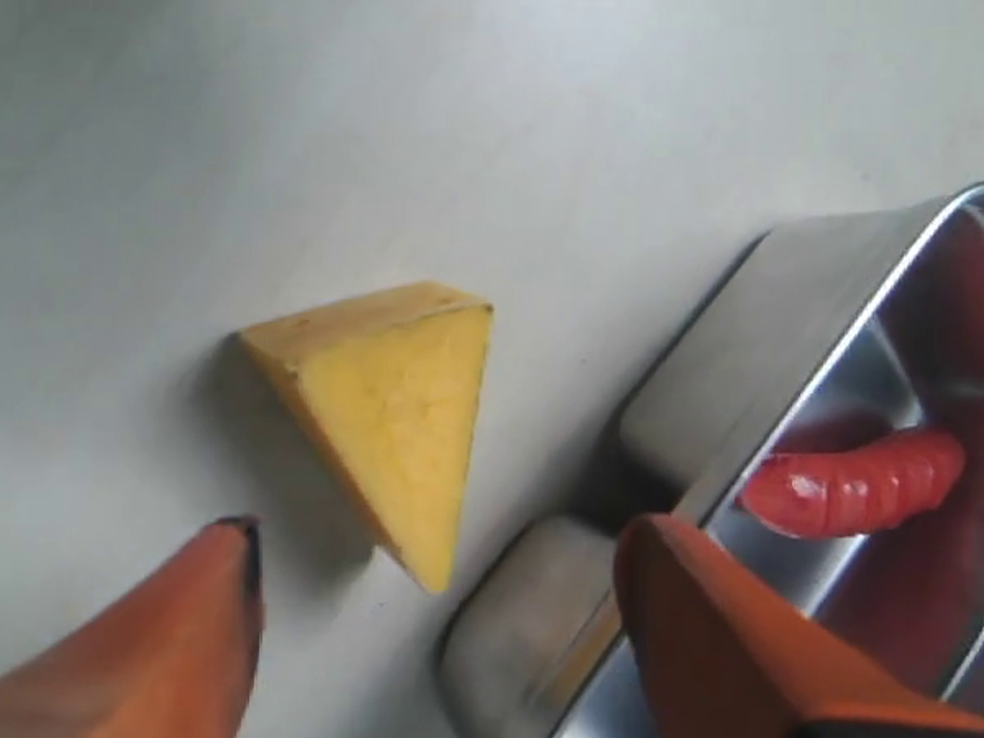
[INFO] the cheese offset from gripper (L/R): Left: 0.015 m.
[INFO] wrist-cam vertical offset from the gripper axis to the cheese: Up: 0.011 m.
